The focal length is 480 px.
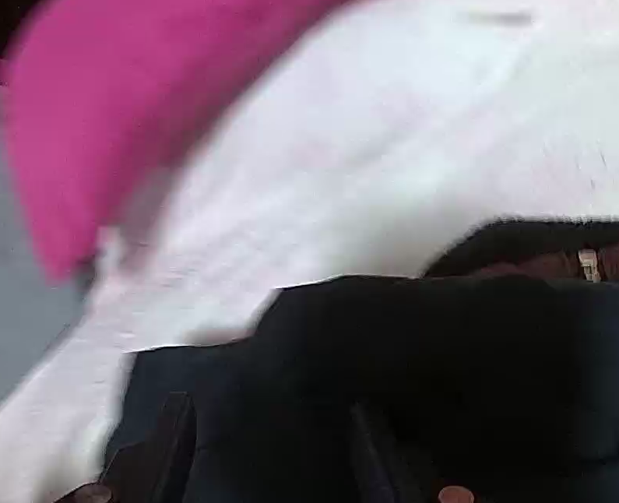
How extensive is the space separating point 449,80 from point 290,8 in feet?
0.36

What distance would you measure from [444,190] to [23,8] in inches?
28.20

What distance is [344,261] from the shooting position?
0.28 meters

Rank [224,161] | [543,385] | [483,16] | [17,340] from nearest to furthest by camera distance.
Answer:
[543,385]
[483,16]
[224,161]
[17,340]

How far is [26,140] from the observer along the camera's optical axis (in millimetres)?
299

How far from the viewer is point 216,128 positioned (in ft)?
1.18

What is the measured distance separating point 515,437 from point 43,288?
18.00 inches

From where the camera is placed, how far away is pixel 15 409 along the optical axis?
0.41 m

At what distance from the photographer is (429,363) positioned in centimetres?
11.7

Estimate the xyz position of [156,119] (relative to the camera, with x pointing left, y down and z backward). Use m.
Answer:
(0.096, -0.085, -0.286)

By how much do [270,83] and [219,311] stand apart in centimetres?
16.7

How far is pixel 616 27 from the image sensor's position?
241mm

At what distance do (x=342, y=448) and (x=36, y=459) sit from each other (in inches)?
13.60

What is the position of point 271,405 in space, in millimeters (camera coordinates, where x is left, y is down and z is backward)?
(11, 46, -138)

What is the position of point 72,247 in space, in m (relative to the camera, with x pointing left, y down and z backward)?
(0.163, -0.004, -0.304)

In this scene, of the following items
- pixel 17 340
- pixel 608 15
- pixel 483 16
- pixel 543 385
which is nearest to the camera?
pixel 543 385

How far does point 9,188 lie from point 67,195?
0.23 m

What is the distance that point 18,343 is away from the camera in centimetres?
42.7

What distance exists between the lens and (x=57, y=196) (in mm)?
295

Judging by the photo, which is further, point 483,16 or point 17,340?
point 17,340

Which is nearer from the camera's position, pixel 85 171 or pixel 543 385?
pixel 543 385

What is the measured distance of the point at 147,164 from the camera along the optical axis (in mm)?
320

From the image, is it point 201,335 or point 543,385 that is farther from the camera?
point 201,335
